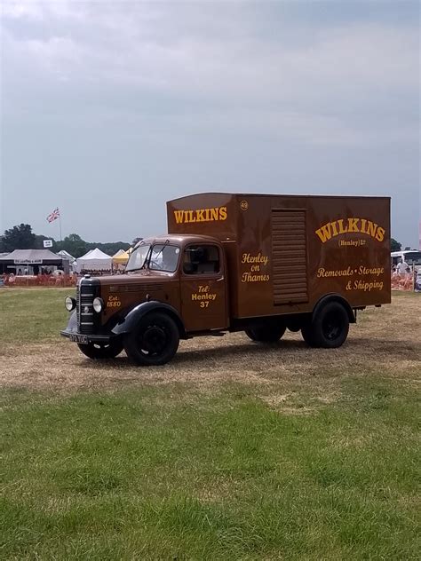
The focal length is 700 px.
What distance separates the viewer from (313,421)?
6.78 metres

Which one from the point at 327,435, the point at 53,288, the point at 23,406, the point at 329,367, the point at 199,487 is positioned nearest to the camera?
the point at 199,487

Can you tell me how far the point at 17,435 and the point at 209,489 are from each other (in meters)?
2.18

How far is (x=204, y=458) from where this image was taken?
5535 millimetres

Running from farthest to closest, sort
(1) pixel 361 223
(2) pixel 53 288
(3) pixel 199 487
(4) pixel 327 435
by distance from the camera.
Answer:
(2) pixel 53 288 → (1) pixel 361 223 → (4) pixel 327 435 → (3) pixel 199 487

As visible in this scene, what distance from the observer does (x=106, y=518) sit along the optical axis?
13.9 feet

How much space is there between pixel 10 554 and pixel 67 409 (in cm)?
355

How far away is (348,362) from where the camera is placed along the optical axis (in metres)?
10.9

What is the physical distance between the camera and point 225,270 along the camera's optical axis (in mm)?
11430

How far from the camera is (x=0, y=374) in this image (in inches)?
389

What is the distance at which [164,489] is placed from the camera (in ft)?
15.8

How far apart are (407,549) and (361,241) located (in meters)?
9.58

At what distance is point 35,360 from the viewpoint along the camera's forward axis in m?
11.3

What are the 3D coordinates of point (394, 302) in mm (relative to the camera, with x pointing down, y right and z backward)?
(736, 6236, -23609)

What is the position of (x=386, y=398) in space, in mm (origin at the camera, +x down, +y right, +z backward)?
(1332, 1996, -7898)

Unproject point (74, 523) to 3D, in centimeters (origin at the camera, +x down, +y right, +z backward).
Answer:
(145, -82, -418)

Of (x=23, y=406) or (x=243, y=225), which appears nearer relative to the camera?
(x=23, y=406)

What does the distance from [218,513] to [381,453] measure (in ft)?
6.17

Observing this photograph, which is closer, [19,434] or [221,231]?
[19,434]

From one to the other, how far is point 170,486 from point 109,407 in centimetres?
268

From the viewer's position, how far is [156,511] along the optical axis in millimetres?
4328

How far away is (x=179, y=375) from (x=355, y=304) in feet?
15.2

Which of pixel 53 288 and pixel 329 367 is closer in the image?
pixel 329 367
